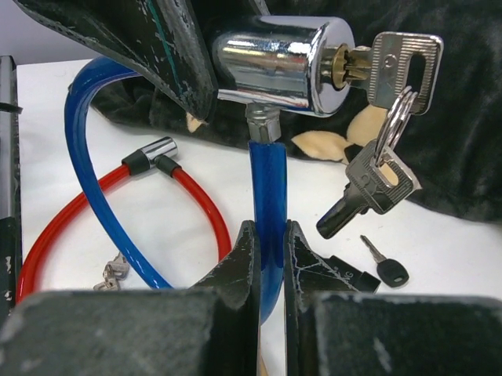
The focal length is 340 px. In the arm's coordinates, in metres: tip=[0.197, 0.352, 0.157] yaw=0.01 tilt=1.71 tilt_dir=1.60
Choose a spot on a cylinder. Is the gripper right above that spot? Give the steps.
Cylinder: at (277, 59)
Going straight down, the gripper lands at: (274, 227)
Gap right in the image ≈ -0.009 m
Gap up in the image ≈ -0.010 m (as if seen from straight overhead; perspective puts the point's pixel above the landing spot)
Image right, in the arm's axes = (cos(yaw), sin(yaw)) = (cos(0.01), sin(0.01)) = (1.000, 0.010)
Image up, in the arm's axes = (-sin(yaw), cos(yaw)) = (-0.010, 1.000)
Move = gap right × image right + gap up × image up = -0.009 × (1.000, 0.010) + (-0.010) × (-0.010, 1.000) = (-0.009, -0.010) m
New position = tip + move = (0.197, 0.352) + (-0.009, -0.010) = (0.188, 0.342) m
Length of the move = √((-0.009)² + (-0.010)²) = 0.013 m
Lined up (within 0.02 m)? 0.013 < 0.02, so yes
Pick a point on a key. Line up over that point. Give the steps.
Key: at (402, 59)
Going straight down, the gripper lands at: (274, 227)
Gap right in the image ≈ 0.021 m
Gap up in the image ≈ -0.016 m (as if seen from straight overhead; perspective puts the point's pixel above the landing spot)
Image right, in the arm's axes = (cos(yaw), sin(yaw)) = (cos(0.01), sin(0.01)) = (1.000, 0.010)
Image up, in the arm's axes = (-sin(yaw), cos(yaw)) = (-0.010, 1.000)
Move = gap right × image right + gap up × image up = 0.021 × (1.000, 0.010) + (-0.016) × (-0.010, 1.000) = (0.021, -0.016) m
New position = tip + move = (0.197, 0.352) + (0.021, -0.016) = (0.218, 0.336) m
Length of the move = √(0.021² + (-0.016)²) = 0.026 m
Already lined up (within 0.02 m)? 0.026 ≥ 0.02, so no
